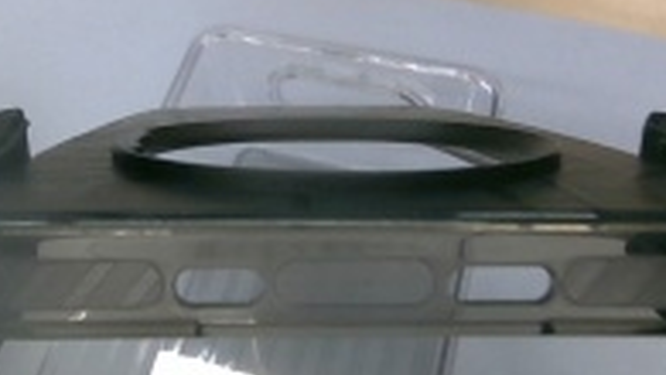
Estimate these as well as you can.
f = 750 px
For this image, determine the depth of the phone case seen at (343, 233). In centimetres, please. 7.3 centimetres
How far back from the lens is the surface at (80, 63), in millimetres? 330 millimetres
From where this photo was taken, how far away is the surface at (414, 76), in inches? 12.5 inches
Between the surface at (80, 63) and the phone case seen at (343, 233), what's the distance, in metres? 0.289 metres
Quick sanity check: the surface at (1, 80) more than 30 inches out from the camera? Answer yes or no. no
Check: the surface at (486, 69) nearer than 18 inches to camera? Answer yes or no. yes
